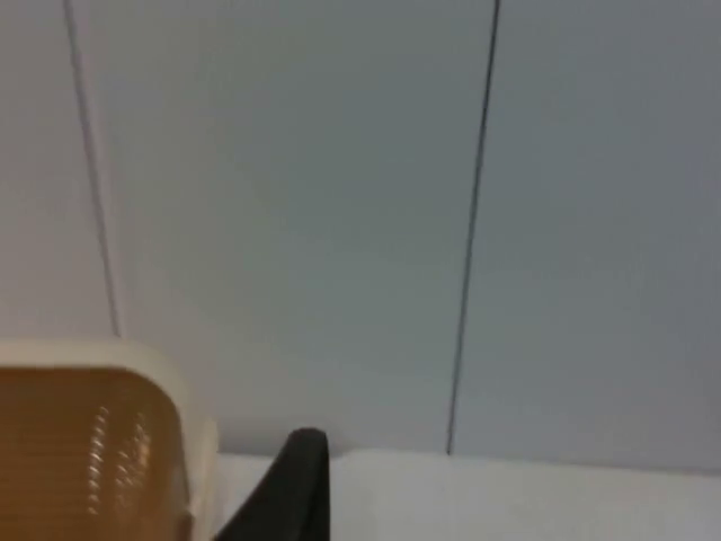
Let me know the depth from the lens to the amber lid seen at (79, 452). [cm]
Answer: 51.5 cm, roughly.
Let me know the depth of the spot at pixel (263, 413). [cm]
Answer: 86.1 cm, roughly.
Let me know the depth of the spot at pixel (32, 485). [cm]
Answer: 51.4 cm, roughly.
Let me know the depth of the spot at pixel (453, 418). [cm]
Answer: 85.2 cm, roughly.
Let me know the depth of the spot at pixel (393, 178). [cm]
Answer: 71.3 cm, roughly.
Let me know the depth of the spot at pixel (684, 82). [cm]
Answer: 65.6 cm, roughly.
